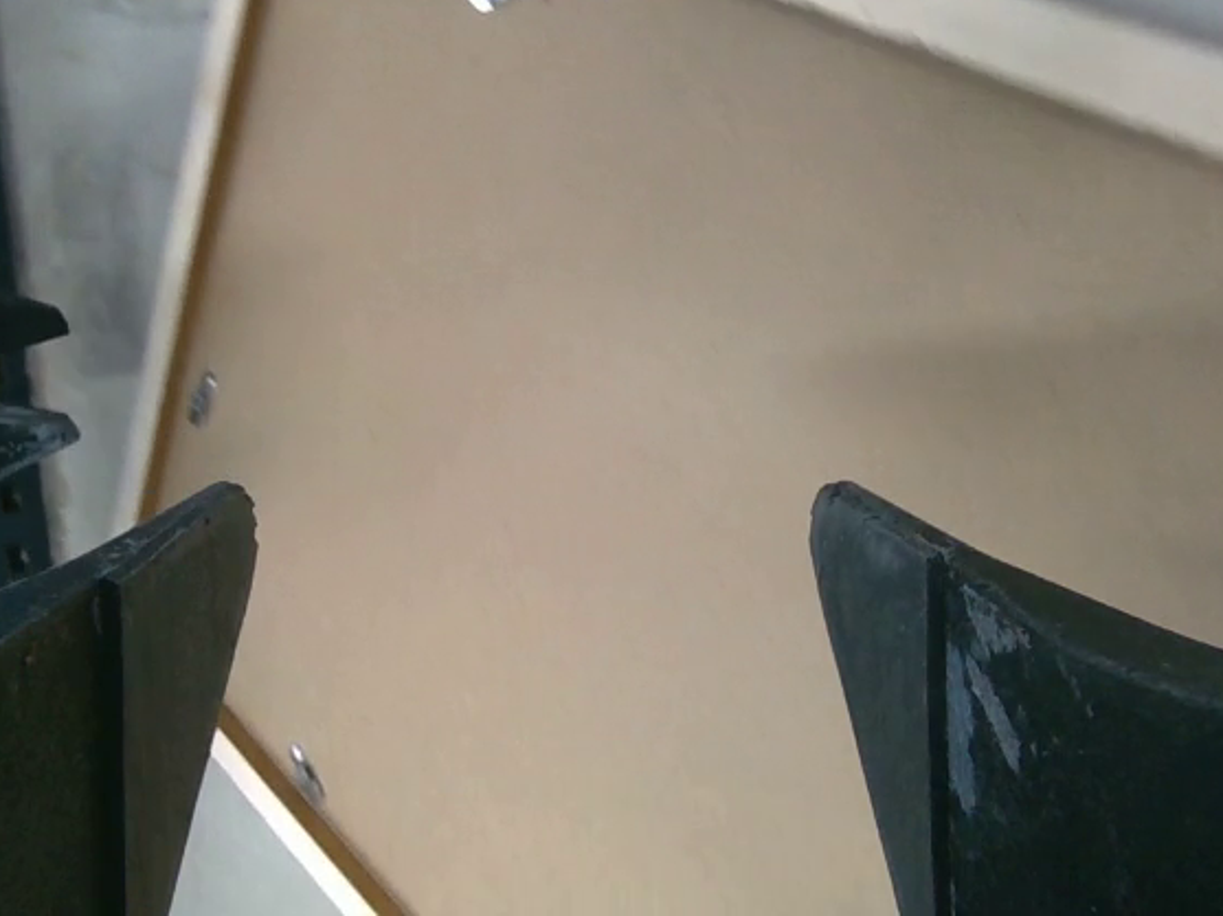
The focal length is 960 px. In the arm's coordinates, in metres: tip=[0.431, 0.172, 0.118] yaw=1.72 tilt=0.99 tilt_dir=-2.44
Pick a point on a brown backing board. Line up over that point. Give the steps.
Brown backing board: pixel (657, 262)
Where the gripper would land: (803, 434)
Gap right in the image ≈ -0.040 m
Gap up in the image ≈ 0.041 m
Image right, in the arm's axes = (cos(yaw), sin(yaw)) = (cos(1.72), sin(1.72)) = (-0.149, 0.989)
Image up, in the arm's axes = (-sin(yaw), cos(yaw)) = (-0.989, -0.149)
Move = gap right * image right + gap up * image up = -0.040 * (-0.149, 0.989) + 0.041 * (-0.989, -0.149) = (-0.035, -0.046) m
New position = tip + move = (0.431, 0.172) + (-0.035, -0.046) = (0.396, 0.126) m
Length of the move = sqrt((-0.035)^2 + (-0.046)^2) = 0.058 m
Lined up before moving (within 0.02 m)? 0.058 >= 0.02, so no
